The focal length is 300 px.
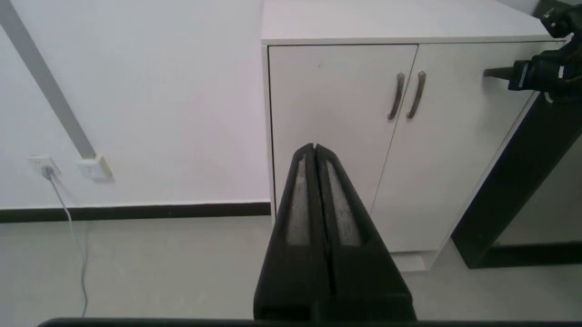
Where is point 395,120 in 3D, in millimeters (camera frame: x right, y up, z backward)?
(211, 96, -595)

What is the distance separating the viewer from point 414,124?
0.606m

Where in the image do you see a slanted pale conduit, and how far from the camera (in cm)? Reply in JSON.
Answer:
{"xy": [45, 86], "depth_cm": 79.1}

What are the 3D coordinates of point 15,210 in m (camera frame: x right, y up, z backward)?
(-1.067, -0.164, -1.135)

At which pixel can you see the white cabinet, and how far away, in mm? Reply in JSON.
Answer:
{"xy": [338, 136], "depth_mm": 611}

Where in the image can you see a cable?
(75, 241)

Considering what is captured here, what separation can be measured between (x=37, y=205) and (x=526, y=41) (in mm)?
1558

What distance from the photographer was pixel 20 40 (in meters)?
0.716

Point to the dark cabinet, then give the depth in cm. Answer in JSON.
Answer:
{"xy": [509, 196], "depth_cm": 81.7}

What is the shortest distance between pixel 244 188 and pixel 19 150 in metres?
0.734

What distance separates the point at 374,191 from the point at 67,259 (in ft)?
3.628

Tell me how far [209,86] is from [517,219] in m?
0.970

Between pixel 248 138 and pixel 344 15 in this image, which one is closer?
pixel 344 15

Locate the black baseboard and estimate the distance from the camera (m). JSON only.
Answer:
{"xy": [164, 213], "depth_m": 1.169}

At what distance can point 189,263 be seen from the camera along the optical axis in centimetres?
105.6

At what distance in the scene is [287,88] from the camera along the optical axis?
0.523m

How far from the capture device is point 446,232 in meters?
0.870

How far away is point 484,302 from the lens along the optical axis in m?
0.978

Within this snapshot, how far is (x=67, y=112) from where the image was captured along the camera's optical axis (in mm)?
851

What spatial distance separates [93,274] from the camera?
3.368 feet

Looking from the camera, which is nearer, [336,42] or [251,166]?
[336,42]

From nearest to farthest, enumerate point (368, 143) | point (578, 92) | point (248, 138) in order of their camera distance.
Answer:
point (578, 92)
point (368, 143)
point (248, 138)
